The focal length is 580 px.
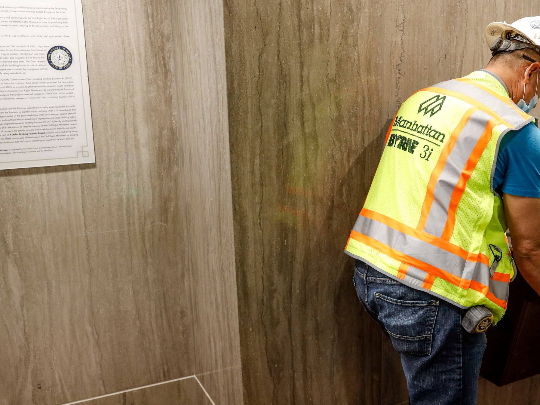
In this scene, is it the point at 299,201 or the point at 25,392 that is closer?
the point at 299,201

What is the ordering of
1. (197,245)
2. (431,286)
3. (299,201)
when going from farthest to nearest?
(197,245) → (299,201) → (431,286)

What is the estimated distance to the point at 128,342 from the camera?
2.72 m

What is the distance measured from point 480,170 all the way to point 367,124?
591 millimetres

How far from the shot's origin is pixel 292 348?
225 cm

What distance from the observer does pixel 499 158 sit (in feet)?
5.80

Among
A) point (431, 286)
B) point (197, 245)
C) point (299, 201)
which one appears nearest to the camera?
point (431, 286)

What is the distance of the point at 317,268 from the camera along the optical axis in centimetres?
225

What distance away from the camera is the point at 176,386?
2835 mm

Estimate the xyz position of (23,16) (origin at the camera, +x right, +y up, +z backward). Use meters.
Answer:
(-0.94, 0.71, -2.39)

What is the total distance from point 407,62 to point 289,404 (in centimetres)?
144

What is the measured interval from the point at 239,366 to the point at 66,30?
149 centimetres

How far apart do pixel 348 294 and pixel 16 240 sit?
1.37 metres

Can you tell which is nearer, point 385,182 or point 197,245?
point 385,182

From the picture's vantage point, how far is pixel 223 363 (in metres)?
2.39

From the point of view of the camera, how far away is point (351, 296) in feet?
7.64

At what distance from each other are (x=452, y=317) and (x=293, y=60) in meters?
1.04

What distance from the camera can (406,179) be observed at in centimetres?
188

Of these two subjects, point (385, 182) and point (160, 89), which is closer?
point (385, 182)

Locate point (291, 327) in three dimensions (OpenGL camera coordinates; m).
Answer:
(0.08, -0.48, -2.24)

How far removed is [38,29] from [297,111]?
1091 mm

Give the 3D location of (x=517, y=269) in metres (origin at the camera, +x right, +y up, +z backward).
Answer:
(0.96, -0.26, -2.18)

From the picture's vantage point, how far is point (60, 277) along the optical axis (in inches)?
102
